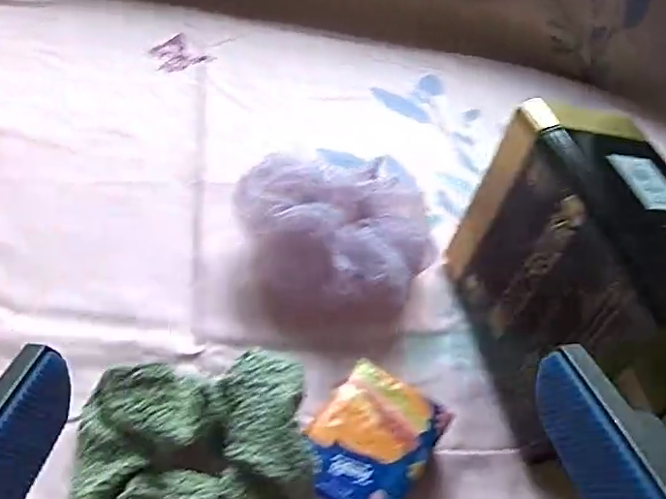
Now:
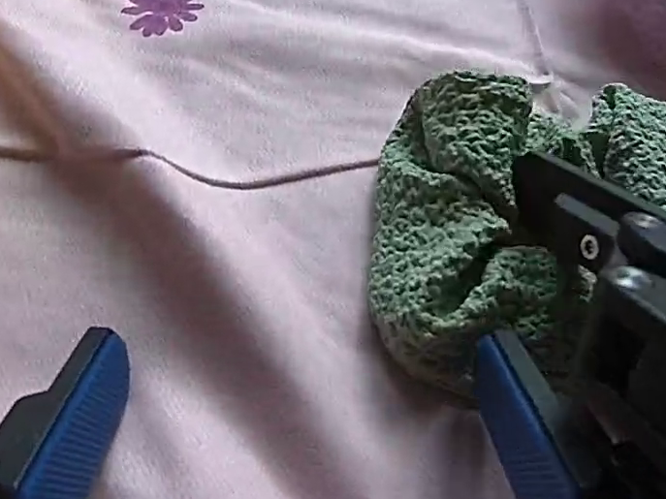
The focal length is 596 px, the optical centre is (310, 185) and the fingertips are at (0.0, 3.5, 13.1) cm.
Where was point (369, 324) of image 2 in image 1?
out of view
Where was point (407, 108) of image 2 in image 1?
[96, 387]
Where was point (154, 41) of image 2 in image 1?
out of view
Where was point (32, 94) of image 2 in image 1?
out of view
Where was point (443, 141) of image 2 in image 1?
[111, 411]
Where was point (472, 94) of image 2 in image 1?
[128, 379]
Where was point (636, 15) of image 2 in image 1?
[280, 284]
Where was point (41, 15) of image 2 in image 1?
out of view
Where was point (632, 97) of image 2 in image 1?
[259, 358]
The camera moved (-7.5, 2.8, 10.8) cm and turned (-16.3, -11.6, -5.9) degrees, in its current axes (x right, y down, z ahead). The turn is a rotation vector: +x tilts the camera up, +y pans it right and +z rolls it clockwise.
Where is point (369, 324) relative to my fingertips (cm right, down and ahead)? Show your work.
Match in image 1: out of view, so can't triangulate
Depth: about 13.0 cm
Right of the camera = (x - centre x) * depth / focal length = (369 - 310) * 13.0 / 596 = 1.3 cm
Down from the camera = (y - centre y) * depth / focal length = (324 - 185) * 13.0 / 596 = 3.0 cm
From the fingertips = (right, down, depth) - fingertips = (1.3, 3.0, 13.0) - (0.0, 3.5, 13.1) = (1.3, -0.5, -0.1) cm
Between the fingers? yes
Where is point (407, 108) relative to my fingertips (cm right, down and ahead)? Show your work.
Match in image 1: (96, 387)
Lens distortion: too large to triangulate
Depth: about 15.6 cm
Right of the camera = (x - centre x) * depth / focal length = (407 - 310) * 15.6 / 596 = 2.5 cm
Down from the camera = (y - centre y) * depth / focal length = (108 - 185) * 15.6 / 596 = -2.0 cm
From the fingertips = (right, down, depth) - fingertips = (2.5, -2.0, 15.6) - (0.0, 3.5, 13.1) = (2.5, -5.5, 2.5) cm
Between the fingers? no
